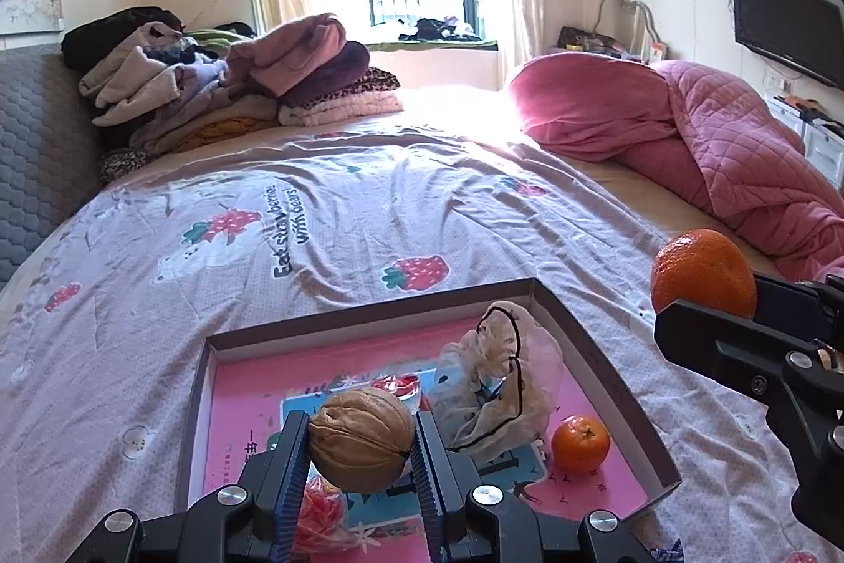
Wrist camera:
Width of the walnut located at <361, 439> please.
Maybe 2.8 cm.
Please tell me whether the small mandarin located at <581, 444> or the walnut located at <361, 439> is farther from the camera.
the small mandarin
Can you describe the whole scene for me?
A bed with a pale, strawberry-patterned sheet fills most of a sunlit room, with piled clothes on one side and a bunched pink quilt on the other. A shallow open box with a pink and blue interior sits on the bed, holding a small orange fruit, a sheer crumpled item with dark trim and some red items in clear wrapping. Black robotic gripper parts reach in from the bottom and the right, and a screen hangs on the wall.
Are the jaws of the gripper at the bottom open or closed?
Partly open, closed around an object
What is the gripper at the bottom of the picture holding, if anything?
It is holding a walnut between its two black jaws.
